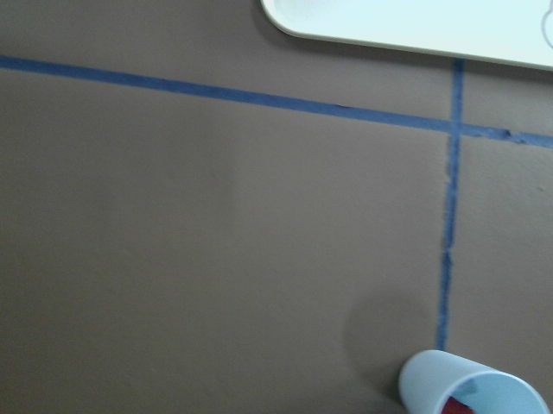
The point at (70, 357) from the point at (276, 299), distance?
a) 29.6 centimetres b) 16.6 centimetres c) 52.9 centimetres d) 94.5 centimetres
b) 16.6 centimetres
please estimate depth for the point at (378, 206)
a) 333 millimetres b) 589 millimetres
a) 333 millimetres
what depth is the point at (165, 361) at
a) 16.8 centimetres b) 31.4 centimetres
b) 31.4 centimetres
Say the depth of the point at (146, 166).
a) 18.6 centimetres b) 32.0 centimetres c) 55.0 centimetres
b) 32.0 centimetres
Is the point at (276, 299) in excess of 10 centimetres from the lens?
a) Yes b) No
a) Yes
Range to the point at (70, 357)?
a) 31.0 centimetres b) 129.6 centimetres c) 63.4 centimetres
a) 31.0 centimetres
